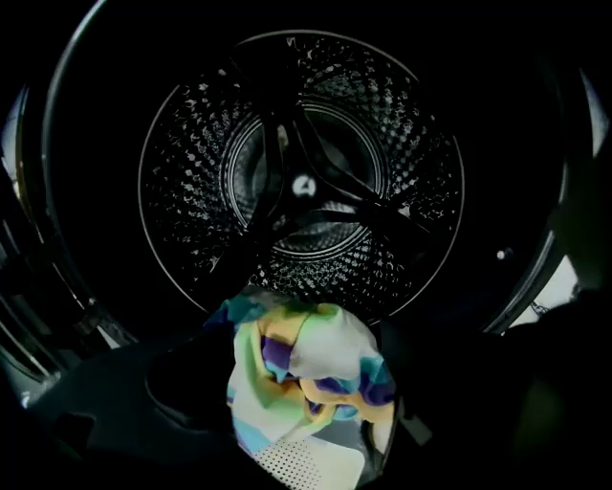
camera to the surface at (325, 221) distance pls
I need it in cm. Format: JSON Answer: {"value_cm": 49.0}
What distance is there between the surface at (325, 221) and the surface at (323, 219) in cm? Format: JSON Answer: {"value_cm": 1.0}
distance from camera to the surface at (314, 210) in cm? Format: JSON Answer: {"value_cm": 46.9}
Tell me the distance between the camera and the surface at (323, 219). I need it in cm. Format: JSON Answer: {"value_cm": 48.6}
